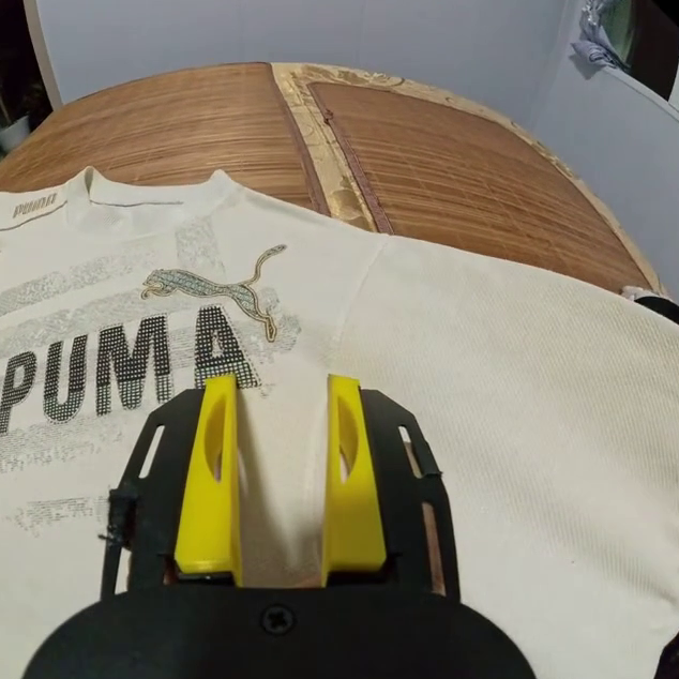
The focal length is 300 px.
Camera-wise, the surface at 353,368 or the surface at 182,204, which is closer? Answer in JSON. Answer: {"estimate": "surface at 353,368"}
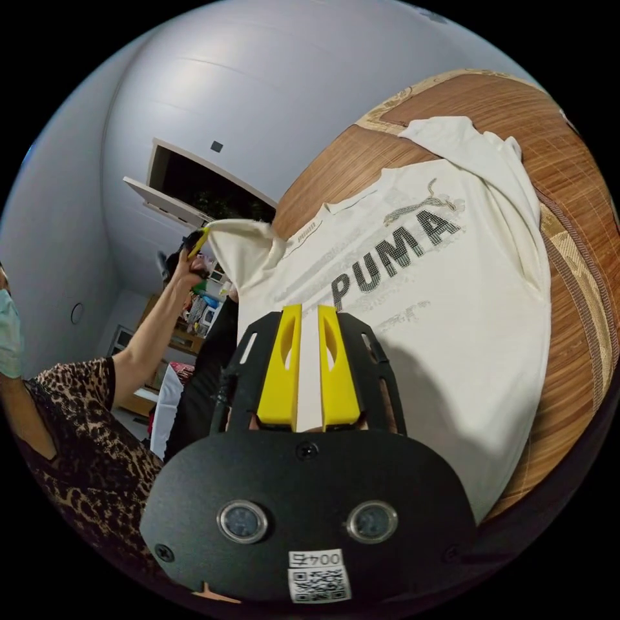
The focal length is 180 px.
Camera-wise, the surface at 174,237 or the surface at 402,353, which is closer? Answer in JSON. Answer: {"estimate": "surface at 402,353"}
